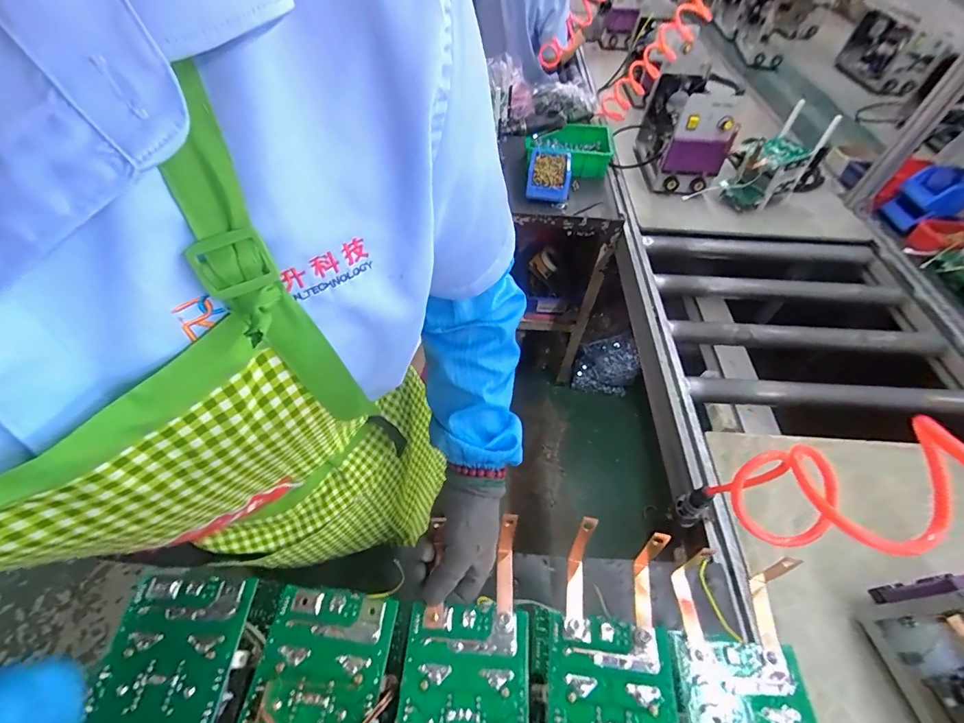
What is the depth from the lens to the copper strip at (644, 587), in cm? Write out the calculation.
Opposite edges: (657, 532), (637, 628)
Real size parallel to the image plane ≈ 10.0 cm
Size in the image = √((657 - 637)² + (628 - 532)²) = 98 px
Focal length ≈ 410 px
Depth = focal length · real size / size in the image = 410 · 10.0 / 98 = 41.8 cm
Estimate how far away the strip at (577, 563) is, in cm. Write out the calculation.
Opposite edges: (586, 516), (570, 623)
Real size parallel to the image plane ≈ 11.1 cm
Size in the image = √((586 - 570)² + (623 - 516)²) = 108 px
Depth = focal length · real size / size in the image = 410 · 11.1 / 108 = 42.1 cm
